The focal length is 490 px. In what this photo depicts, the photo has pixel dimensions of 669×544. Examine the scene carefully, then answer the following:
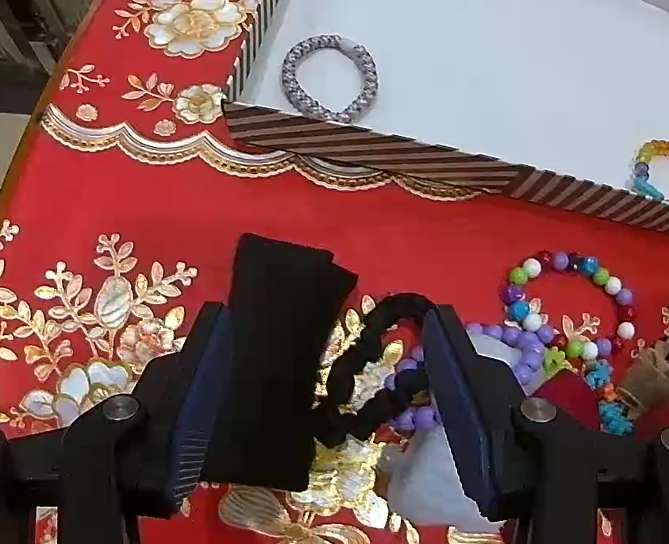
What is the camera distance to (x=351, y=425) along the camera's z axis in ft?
0.636

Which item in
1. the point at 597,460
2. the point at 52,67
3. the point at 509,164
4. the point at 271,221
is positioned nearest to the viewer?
the point at 597,460

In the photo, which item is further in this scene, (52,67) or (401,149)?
(52,67)

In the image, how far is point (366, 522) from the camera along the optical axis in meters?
0.202

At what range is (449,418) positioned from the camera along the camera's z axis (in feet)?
0.329

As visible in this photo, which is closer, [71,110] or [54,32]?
[71,110]

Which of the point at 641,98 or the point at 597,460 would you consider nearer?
the point at 597,460

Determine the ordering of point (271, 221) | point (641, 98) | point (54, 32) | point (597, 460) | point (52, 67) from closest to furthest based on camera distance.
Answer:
point (597, 460), point (271, 221), point (641, 98), point (54, 32), point (52, 67)

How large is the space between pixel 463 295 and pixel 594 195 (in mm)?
85

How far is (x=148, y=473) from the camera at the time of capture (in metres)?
0.071

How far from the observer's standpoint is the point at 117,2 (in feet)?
0.867

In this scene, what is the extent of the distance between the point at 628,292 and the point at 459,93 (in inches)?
5.87

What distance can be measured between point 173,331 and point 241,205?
0.072 m

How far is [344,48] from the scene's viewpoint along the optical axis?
0.870ft

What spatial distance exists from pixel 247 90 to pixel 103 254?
0.377ft

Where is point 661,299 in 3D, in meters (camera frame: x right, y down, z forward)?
(0.188, 0.022, 0.238)

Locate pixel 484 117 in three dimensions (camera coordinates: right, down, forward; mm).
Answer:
(87, -87, 262)

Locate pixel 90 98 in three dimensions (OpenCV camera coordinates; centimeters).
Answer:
(-14.4, -9.8, 24.9)

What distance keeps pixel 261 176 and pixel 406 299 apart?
9.7 centimetres

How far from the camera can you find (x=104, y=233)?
0.234m

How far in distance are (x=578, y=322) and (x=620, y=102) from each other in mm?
156

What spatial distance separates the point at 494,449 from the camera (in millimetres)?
77

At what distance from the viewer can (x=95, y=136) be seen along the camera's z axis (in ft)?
0.808
